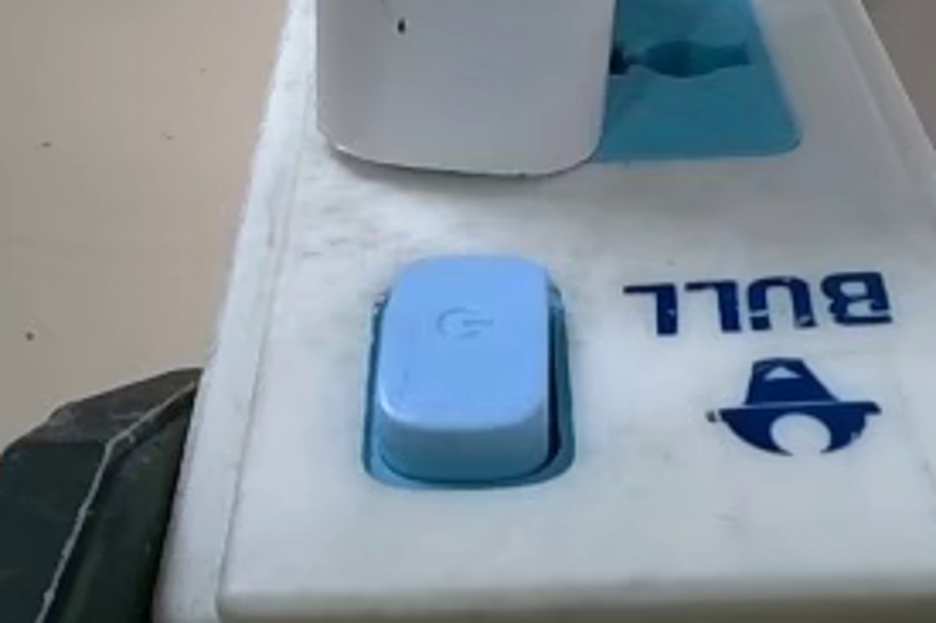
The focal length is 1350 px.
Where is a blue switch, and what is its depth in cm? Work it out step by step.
Position in the image: (464, 406)
Opposite edges: (376, 369), (553, 369)
Size in pixels = 553 - 376 = 177 px
Physical size ≈ 1.0 cm
Depth = focal length × physical size / size in pixels = 1350 × 1.0 / 177 = 7.6 cm
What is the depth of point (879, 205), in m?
0.10
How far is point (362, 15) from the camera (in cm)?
9.4
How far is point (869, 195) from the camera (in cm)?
9.8
